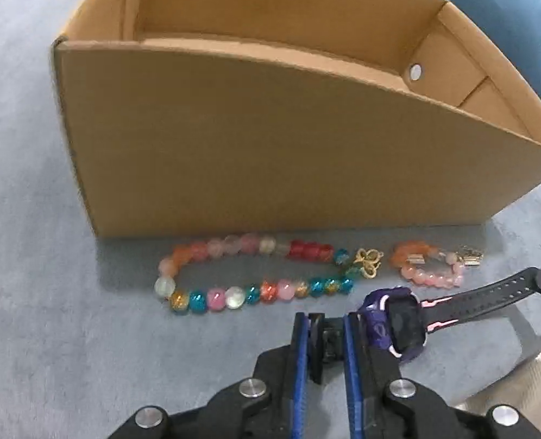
<question>Distance of the surface at (365, 304) from camera < 70 millimeters? (Y/N)</question>
<answer>N</answer>
<question>Compared to the surface at (126, 82), how much farther from the lens is the open cardboard box at (299, 151)? Give it in millimeters.</question>
<answer>Roughly 41 millimeters farther from the camera.</answer>
